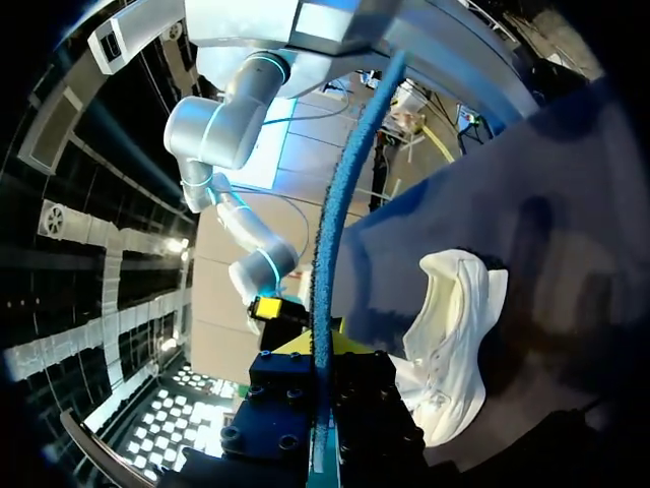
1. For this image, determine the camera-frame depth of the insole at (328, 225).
0.075m
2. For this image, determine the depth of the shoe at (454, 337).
0.181m
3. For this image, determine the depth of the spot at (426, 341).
0.240m
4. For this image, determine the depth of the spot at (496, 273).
0.208m
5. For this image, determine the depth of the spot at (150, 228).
4.638m
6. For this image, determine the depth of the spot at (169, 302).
5.731m
